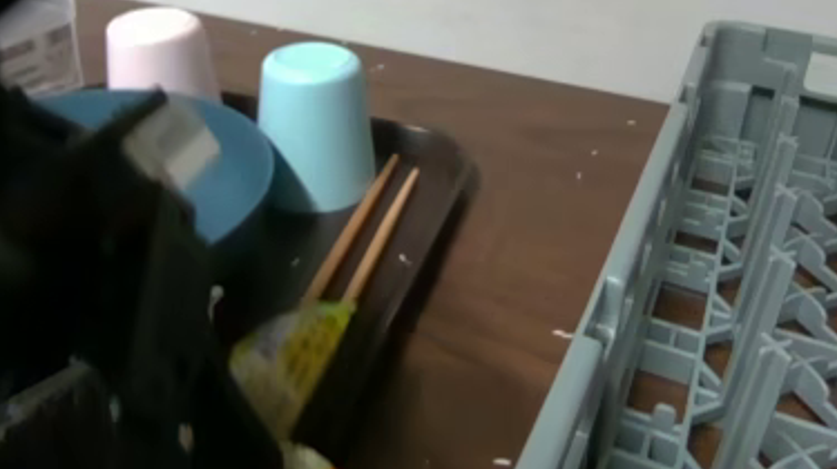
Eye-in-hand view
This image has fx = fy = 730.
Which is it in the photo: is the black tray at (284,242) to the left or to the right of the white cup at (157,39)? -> right
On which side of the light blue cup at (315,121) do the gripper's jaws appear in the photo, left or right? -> right
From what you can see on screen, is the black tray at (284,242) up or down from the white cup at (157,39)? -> down
